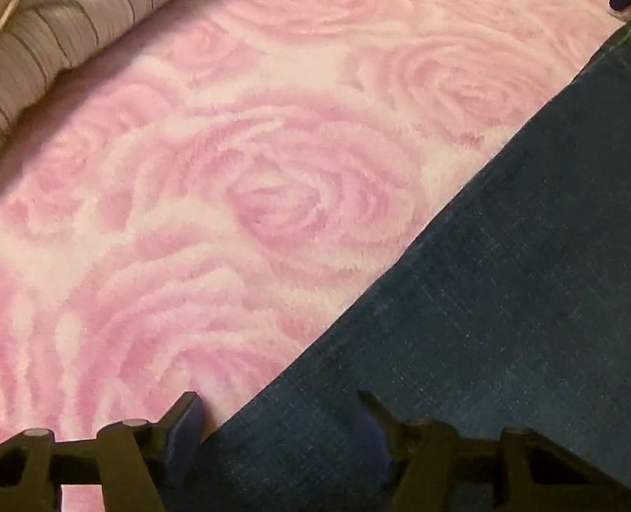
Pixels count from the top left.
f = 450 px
<question>depth from camera for the point at 573,231
(in meters) Roughly is fine.</question>
<answer>0.18 metres</answer>
<question>depth from camera for the point at 307,214
(in meters) Roughly is fine.</question>
<answer>0.21 metres</answer>
<question>depth from camera for the point at 279,347
(in meters) Roughly is fine.</question>
<answer>0.18 metres</answer>
